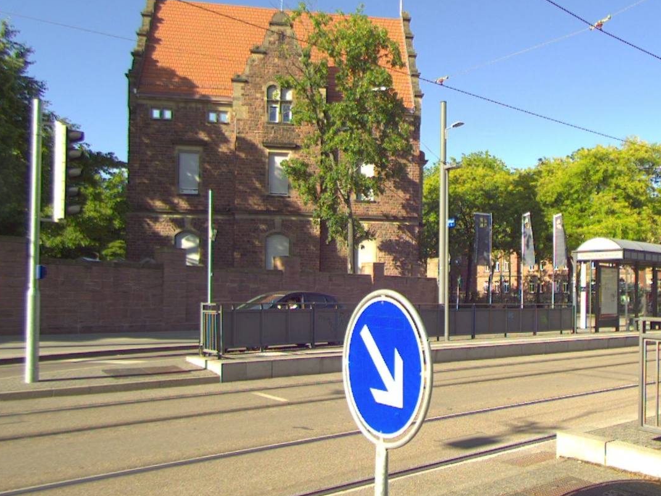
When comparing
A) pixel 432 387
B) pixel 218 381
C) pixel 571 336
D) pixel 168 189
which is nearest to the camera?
pixel 432 387

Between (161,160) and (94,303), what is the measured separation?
1946cm

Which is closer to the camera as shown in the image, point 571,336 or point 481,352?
point 481,352

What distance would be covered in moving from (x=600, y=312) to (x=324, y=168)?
15.6m

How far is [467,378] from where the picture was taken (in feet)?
33.4

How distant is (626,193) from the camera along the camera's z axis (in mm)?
49072

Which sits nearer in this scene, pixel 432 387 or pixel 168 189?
pixel 432 387

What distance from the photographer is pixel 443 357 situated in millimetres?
13148

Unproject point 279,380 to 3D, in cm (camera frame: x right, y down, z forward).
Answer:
(-82, 210, 1000)

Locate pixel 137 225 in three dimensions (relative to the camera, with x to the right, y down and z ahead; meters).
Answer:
(-11.23, -1.20, 37.22)

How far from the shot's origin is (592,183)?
49847 mm

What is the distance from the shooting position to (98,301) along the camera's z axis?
64.0ft

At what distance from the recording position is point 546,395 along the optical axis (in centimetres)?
852

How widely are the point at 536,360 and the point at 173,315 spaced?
12.6m

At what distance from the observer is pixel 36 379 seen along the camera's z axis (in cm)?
914

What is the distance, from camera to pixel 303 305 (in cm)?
1582

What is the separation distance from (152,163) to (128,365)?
2869 centimetres

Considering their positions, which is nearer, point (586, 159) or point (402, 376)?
point (402, 376)

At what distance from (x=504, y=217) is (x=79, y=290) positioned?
4084cm

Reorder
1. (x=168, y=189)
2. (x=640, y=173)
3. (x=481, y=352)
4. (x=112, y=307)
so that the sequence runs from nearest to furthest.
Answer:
(x=481, y=352)
(x=112, y=307)
(x=168, y=189)
(x=640, y=173)

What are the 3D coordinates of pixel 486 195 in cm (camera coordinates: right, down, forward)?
(1388, -449, 5315)

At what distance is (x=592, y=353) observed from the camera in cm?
1451

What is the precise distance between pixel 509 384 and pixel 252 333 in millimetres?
5358
